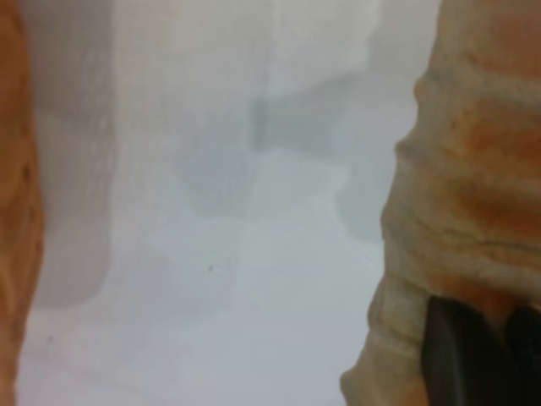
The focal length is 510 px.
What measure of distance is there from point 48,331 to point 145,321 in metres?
0.055

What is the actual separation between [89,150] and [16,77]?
0.144 ft

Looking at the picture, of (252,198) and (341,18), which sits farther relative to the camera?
(252,198)

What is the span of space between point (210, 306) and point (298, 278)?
0.162 feet

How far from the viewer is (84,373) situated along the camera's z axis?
29.5 cm

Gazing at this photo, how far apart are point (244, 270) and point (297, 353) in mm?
60

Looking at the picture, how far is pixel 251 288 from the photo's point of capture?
265 mm

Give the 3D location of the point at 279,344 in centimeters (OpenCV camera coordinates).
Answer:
(0.7, 7.5, 28.1)

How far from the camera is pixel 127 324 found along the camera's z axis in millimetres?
278

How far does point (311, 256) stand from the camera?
0.837 feet

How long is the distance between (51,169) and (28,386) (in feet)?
0.468

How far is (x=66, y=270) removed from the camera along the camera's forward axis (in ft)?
0.865

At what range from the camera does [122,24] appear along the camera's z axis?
207mm

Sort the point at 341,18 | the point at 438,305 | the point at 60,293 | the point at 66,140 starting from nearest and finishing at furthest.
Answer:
1. the point at 438,305
2. the point at 341,18
3. the point at 66,140
4. the point at 60,293

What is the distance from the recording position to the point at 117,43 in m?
0.211

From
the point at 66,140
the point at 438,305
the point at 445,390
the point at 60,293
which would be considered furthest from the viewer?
the point at 60,293

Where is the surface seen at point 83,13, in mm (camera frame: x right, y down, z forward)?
(-72, -77, 206)

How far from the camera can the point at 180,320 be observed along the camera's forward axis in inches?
10.85

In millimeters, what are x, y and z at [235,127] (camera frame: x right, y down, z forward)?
(-13, -35, 226)

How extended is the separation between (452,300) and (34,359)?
0.850 ft

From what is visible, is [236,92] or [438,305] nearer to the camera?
[438,305]

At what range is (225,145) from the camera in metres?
0.230

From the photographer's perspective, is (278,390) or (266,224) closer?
(266,224)
